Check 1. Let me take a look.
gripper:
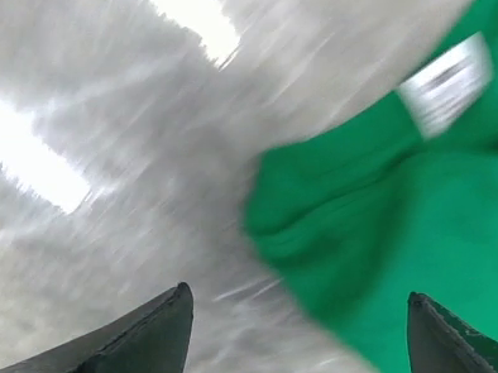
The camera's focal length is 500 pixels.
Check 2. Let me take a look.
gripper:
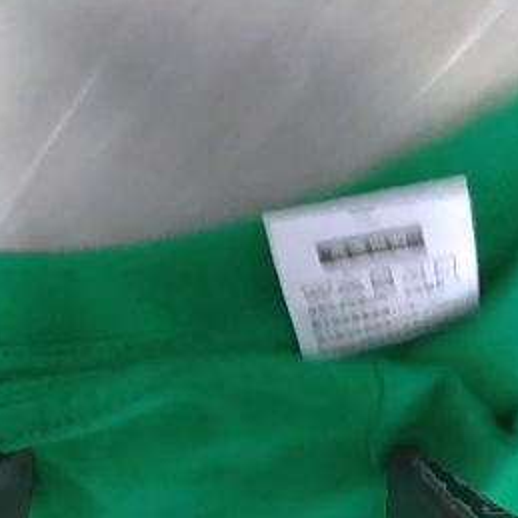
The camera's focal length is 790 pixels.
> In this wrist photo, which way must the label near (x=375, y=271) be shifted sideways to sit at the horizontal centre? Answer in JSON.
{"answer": "left"}
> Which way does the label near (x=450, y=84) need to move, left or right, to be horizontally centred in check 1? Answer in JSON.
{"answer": "left"}
